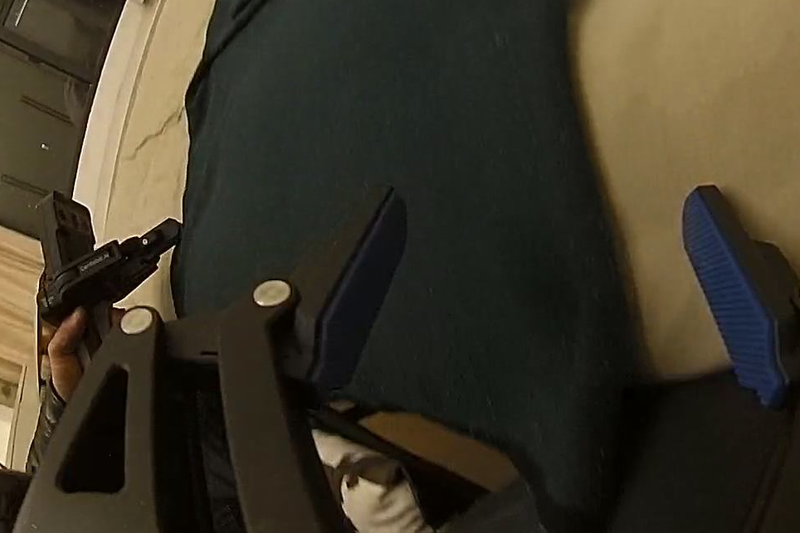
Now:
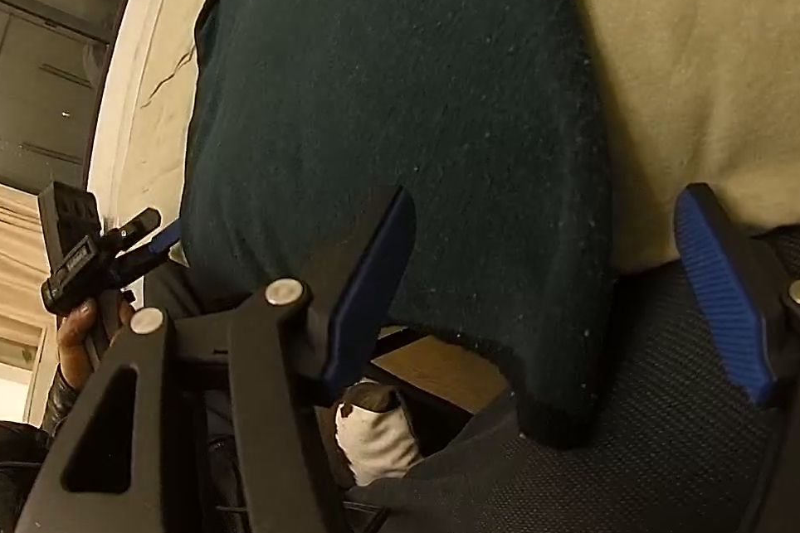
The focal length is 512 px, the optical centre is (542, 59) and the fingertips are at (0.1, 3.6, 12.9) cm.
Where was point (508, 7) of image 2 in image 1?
[519, 151]
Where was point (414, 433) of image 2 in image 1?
[420, 506]
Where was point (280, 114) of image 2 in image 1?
[280, 203]
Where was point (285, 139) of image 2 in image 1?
[285, 227]
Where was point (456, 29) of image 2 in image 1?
[465, 163]
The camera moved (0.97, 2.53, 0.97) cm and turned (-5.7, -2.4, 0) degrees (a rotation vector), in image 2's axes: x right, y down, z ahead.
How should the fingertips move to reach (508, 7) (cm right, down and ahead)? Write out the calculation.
Same point in image 1: (519, 151)
Lens distortion: small
Corrected for the turn = (519, 151) rotated by (5.7, 2.4, 0) degrees = (541, 99)
Parallax in y = 99 - 7 = 92 px
Pixels from centre = 99 - 59 = 40 px
Depth = (focal length * move down - pixels from centre * move ahead) / parallax = (512 * 2.53 - 40 * 0.97) / 92 = (1295.36 - 38.8) / 92 = 1256.56 / 92 = 13.7 cm
Right of the camera = (x - centre x) * depth / focal length = (508 - 542) * 13.7 / 512 = -0.9 cm
Down from the camera = (y - centre y) * depth / focal length = (7 - 59) * 13.7 / 512 = -1.4 cm
Offset = (right, down, depth) - fingertips = (-0.9, -1.4, 13.7) - (0.1, 3.6, 12.9) = (-1.0, -5.0, 0.8) cm
Would the fingertips close on that exact spot? no
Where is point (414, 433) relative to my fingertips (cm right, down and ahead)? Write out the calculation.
Same point in image 1: (420, 506)
Lens distortion: too large to triangulate
Estimated depth: about 22.1 cm
Right of the camera: about -7.1 cm
Down from the camera: about 20.8 cm
Offset = (right, down, depth) - fingertips = (-7.1, 20.8, 22.1) - (0.1, 3.6, 12.9) = (-7.2, 17.2, 9.2) cm
Would the fingertips close on that exact spot? no
